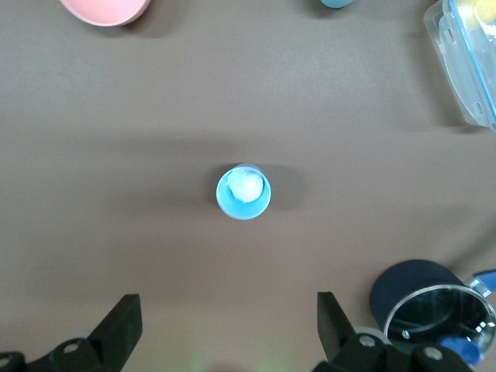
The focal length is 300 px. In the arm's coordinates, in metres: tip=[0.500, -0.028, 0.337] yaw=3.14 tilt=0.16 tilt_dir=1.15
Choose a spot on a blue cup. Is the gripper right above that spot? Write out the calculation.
Blue cup: at (240, 208)
Spot straight below the gripper: (254, 171)
Offset right in the image ≈ -0.021 m
Offset up in the image ≈ -0.055 m
Image right, in the arm's axes = (cos(yaw), sin(yaw)) = (cos(3.14), sin(3.14)) = (-1.000, 0.002)
Image up, in the arm's axes = (-sin(yaw), cos(yaw)) = (-0.002, -1.000)
Move = offset right × image right + offset up × image up = -0.021 × (-1.000, 0.002) + (-0.055) × (-0.002, -1.000) = (0.021, 0.055) m
Target = tip + move = (0.500, -0.028) + (0.021, 0.055) = (0.521, 0.027) m
Length of the move = √(0.021² + 0.055²) = 0.059 m
Lined up (within 0.02 m)? 0.059 ≥ 0.02, so no
